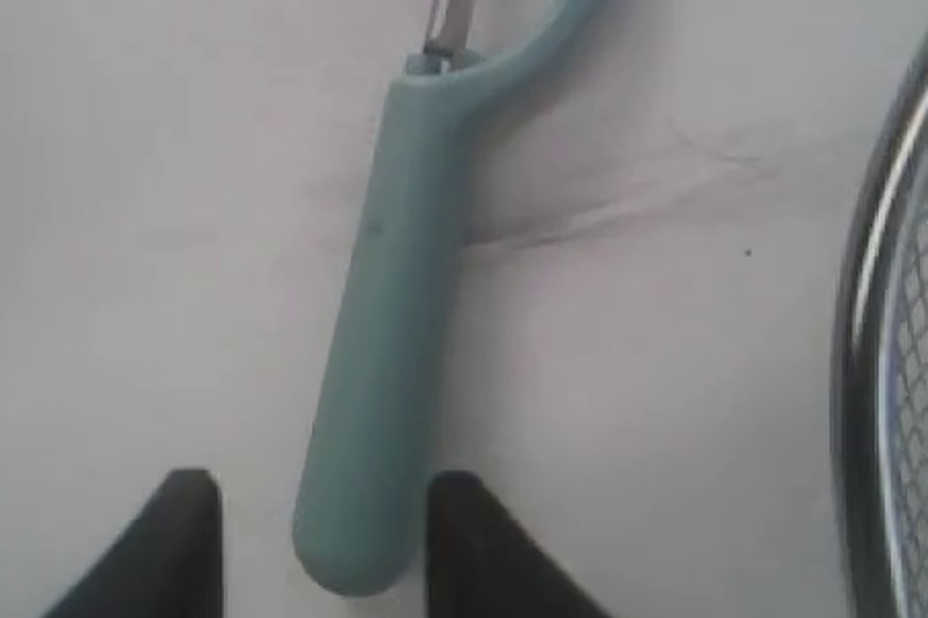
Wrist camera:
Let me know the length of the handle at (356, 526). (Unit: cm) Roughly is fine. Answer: 9 cm.
